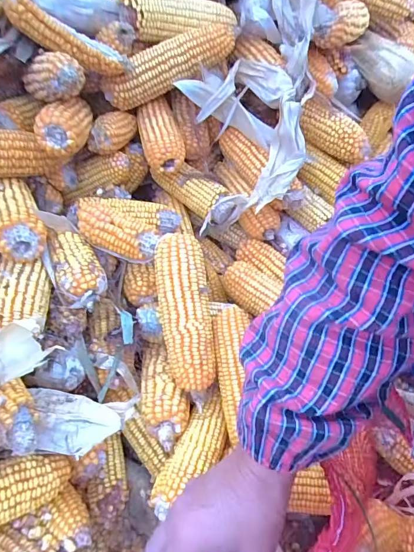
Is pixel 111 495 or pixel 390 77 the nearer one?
pixel 111 495

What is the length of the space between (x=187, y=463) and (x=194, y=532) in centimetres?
9.5

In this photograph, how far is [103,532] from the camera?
436mm

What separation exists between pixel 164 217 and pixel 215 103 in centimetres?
14.8

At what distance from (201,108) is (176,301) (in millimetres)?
239

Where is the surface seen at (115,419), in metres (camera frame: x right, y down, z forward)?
(-0.076, 0.119, 0.339)

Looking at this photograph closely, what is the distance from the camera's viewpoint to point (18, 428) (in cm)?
30.4

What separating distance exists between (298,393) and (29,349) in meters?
0.203

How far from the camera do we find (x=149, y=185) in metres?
0.597

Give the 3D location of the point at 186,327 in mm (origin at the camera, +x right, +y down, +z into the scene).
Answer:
(-21, 53, 420)

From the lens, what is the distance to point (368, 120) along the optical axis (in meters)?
0.562

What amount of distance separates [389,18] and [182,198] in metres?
0.369

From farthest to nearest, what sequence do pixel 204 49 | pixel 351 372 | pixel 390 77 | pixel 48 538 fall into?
pixel 390 77
pixel 204 49
pixel 48 538
pixel 351 372

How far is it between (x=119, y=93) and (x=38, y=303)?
0.263 meters

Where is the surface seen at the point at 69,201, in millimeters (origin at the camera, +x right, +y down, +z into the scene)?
(-178, -98, 530)

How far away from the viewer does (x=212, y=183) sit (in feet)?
1.744

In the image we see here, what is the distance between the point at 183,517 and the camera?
11.92 inches

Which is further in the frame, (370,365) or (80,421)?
(80,421)

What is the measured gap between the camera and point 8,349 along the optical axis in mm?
318

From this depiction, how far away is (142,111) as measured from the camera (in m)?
0.514

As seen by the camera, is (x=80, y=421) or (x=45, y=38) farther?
(x=45, y=38)

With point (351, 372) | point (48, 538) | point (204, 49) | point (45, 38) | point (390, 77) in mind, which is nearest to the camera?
point (351, 372)

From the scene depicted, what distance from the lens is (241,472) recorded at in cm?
30.5
